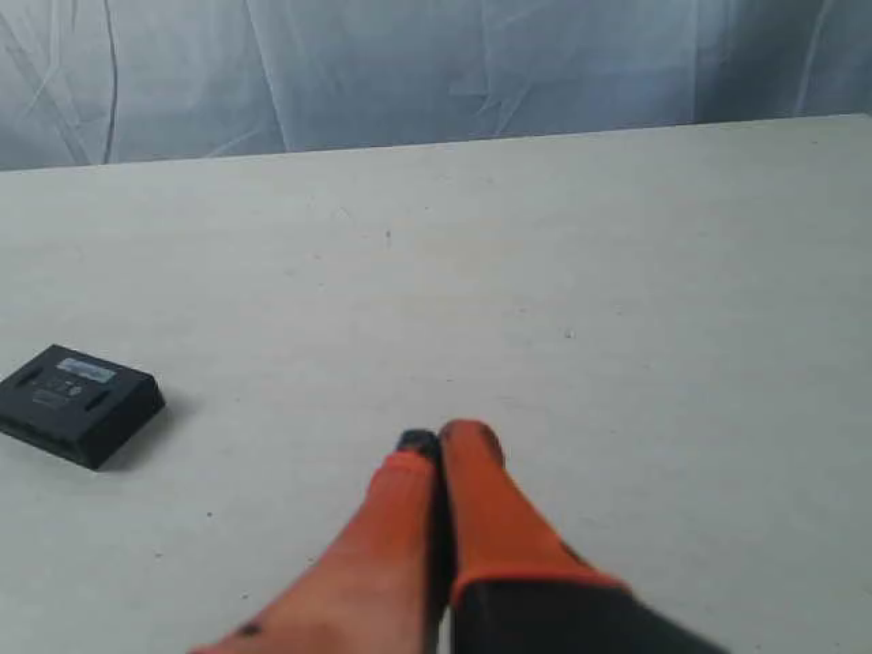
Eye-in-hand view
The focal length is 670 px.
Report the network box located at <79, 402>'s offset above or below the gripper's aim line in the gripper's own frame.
105 millimeters down
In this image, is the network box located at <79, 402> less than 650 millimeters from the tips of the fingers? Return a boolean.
True
